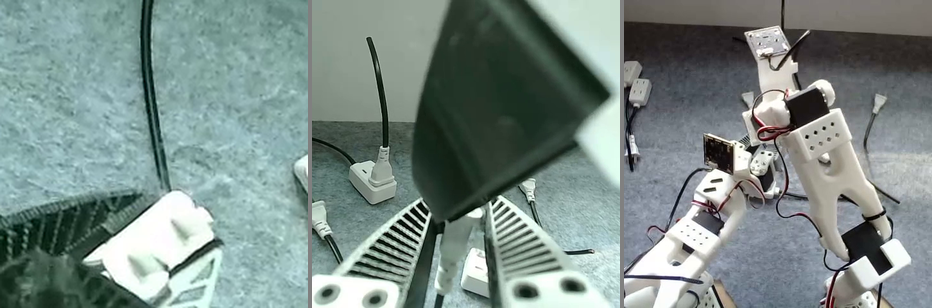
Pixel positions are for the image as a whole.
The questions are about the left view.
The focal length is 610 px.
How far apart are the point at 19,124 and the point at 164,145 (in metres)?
0.066

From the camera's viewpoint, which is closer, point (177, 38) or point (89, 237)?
point (89, 237)

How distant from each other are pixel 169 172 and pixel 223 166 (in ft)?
0.078

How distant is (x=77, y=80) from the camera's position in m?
0.271

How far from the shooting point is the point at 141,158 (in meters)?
0.271

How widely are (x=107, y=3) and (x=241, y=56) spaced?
0.209ft

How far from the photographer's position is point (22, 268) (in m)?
0.111

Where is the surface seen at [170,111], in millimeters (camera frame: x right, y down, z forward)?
(7, -19, 272)

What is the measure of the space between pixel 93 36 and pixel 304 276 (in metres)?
0.141

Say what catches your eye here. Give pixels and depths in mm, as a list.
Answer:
- held plug (151, 239): 134 mm

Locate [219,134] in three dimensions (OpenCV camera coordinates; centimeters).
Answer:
(2.9, -0.9, 27.2)

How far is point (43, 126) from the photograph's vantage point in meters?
0.270

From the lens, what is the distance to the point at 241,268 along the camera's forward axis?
0.272m

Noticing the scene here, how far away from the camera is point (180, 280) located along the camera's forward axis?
0.131m

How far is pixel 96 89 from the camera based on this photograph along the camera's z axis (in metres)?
0.271

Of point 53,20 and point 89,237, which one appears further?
point 53,20

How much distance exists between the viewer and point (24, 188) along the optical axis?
0.270 m
